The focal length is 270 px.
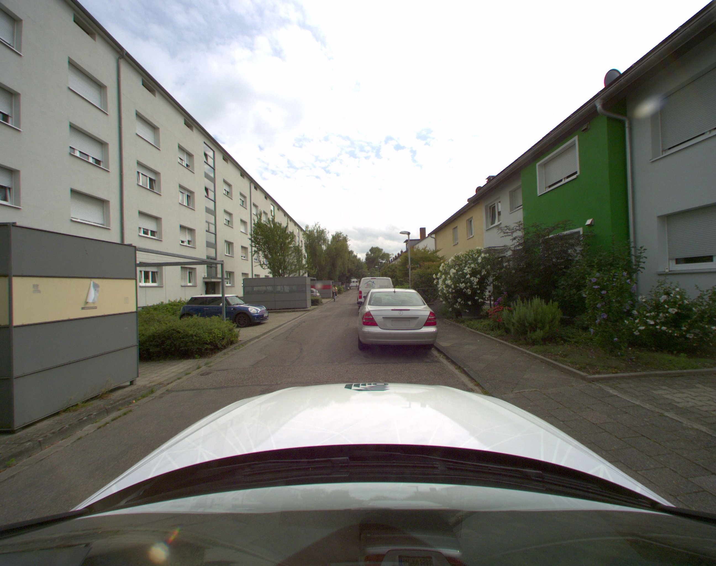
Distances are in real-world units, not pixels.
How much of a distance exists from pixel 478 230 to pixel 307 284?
11.7 meters

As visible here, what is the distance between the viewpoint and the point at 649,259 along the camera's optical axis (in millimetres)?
6481

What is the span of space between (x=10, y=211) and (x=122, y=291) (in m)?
10.2

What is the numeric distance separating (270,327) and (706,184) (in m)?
12.4

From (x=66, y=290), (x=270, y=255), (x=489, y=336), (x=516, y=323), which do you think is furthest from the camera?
(x=270, y=255)

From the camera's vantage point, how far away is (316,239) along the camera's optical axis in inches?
1948

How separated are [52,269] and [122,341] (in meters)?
1.40

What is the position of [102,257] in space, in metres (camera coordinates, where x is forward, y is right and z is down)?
(3.92, -3.81, -0.34)

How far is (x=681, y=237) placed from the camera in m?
6.00

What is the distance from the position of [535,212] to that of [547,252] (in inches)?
107

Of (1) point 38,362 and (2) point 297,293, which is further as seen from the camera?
(2) point 297,293

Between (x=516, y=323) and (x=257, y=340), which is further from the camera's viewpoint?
(x=257, y=340)

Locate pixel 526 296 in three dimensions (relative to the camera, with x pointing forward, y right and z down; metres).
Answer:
(7.51, 4.59, 0.43)

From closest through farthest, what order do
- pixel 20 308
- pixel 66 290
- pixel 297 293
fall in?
pixel 20 308
pixel 66 290
pixel 297 293

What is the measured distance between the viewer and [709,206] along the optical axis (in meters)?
5.49

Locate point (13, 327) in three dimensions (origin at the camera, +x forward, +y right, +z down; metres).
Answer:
(2.93, -3.81, 0.50)

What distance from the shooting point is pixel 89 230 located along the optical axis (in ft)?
39.5

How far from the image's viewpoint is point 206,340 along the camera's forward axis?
244 inches

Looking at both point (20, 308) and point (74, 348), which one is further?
point (74, 348)

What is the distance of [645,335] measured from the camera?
4.84 metres

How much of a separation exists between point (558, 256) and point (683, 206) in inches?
93.3

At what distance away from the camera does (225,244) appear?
2481 cm

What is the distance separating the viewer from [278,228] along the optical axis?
73.2 feet
